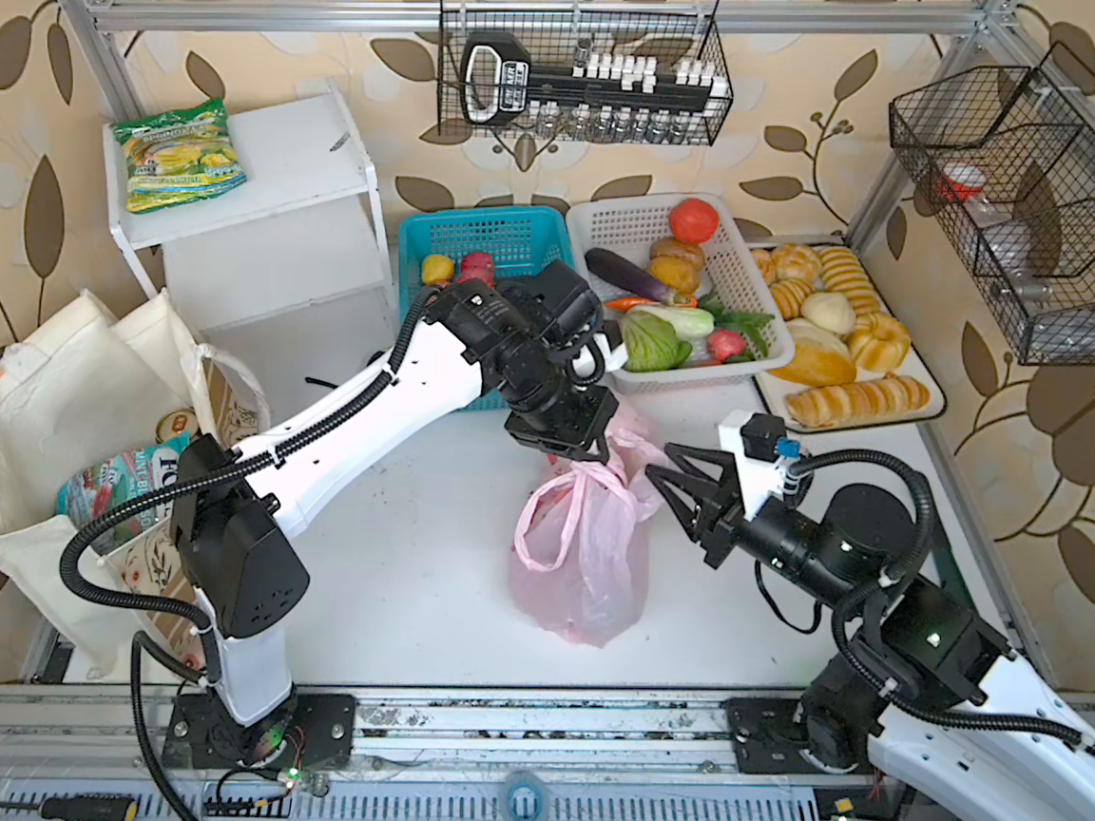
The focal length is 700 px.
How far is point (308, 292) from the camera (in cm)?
94.2
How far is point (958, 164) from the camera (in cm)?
88.6
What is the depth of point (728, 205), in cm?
115.0
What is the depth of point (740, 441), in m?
0.589
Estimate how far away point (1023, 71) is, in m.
0.829
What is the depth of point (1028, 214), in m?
0.826
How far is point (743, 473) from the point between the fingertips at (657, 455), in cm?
10.9
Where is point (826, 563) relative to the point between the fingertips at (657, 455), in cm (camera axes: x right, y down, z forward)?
9.9, 5.7, -13.8
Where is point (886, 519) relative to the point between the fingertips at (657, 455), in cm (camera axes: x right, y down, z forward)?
13.1, 1.4, -16.3
